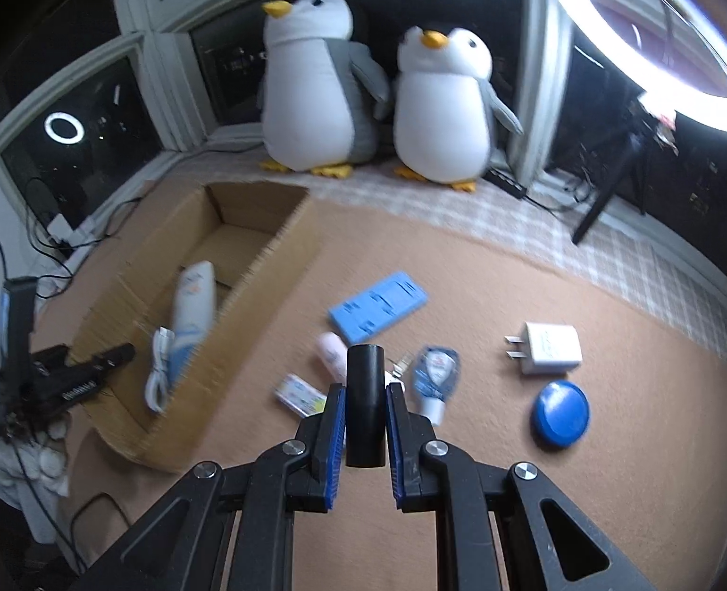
Q: Straight-line distance, the tabletop @ (521, 437) to the patterned lighter @ (300, 395)?
A) 22 inches
B) 15 inches
C) 10 inches
D) 6 inches
A: D
Q: Distance, point (443, 297) to the blue round lid @ (560, 412)?
A) 5 inches
B) 2 inches
C) 3 inches
A: A
Q: How far is the white charger @ (547, 349) away from the black cylinder @ (364, 404)?
A) 6 inches
B) 1 inch
C) 2 inches
D) 4 inches
A: A
Q: How far is the patterned lighter @ (300, 395) from me, looking through this camera?
A) 3 inches
B) 8 inches
A: B
Q: Work out how far the white charger @ (547, 349) is from the camera's viewpoint.
A) 4 inches
B) 7 inches
A: B
Q: Work out how far the black cylinder @ (364, 404) is from the camera's viewpoint.
A) 19 inches
B) 39 inches
C) 9 inches
D) 4 inches
A: D
Q: Of the two, the blue stand @ (378, 308) and the blue round lid @ (560, 412), which one is farther back?
A) the blue round lid
B) the blue stand
A: B
